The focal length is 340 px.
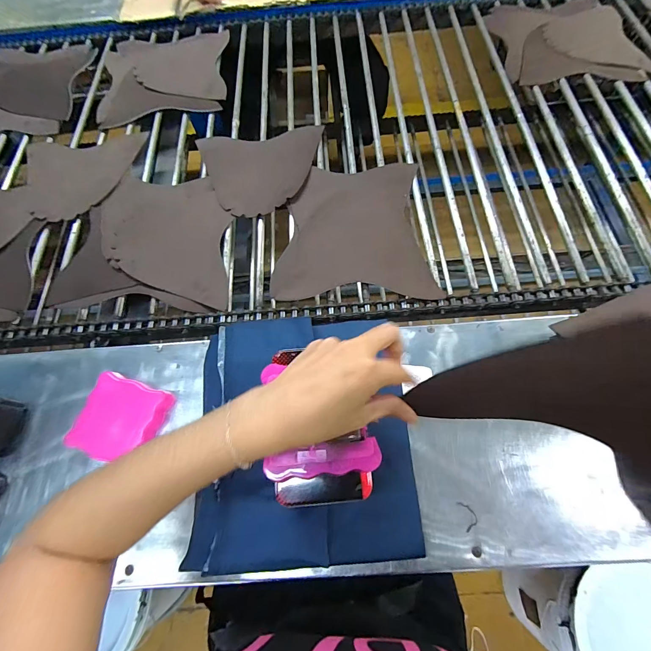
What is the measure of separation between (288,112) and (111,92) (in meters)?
0.402

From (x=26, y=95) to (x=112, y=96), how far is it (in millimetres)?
208

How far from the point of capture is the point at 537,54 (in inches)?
28.76

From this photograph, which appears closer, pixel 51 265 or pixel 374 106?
pixel 51 265

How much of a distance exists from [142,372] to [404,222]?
48.5 centimetres

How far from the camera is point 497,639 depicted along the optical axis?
3.287 feet

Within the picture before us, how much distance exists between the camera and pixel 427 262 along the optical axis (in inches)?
21.86

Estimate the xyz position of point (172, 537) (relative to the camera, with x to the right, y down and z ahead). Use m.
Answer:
(-0.190, 0.263, 0.417)

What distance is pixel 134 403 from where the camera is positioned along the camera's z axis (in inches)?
17.31

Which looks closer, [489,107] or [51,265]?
[51,265]

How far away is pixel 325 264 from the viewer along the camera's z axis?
0.575 m

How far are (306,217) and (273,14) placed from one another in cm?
63.0

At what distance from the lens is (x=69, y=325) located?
534 mm

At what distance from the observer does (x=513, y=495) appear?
403mm

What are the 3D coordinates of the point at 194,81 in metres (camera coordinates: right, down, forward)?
(-0.290, -0.542, 0.745)

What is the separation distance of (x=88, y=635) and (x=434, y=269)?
1.814 feet

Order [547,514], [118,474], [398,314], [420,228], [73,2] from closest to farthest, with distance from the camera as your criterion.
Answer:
1. [118,474]
2. [547,514]
3. [398,314]
4. [420,228]
5. [73,2]

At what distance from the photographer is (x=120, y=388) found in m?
0.444

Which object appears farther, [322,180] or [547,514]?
[322,180]

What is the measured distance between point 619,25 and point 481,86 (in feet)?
1.304

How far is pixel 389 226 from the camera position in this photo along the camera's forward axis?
0.594 meters

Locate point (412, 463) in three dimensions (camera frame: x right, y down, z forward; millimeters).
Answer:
(109, 172, 420)

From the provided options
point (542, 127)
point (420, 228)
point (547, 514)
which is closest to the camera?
point (547, 514)
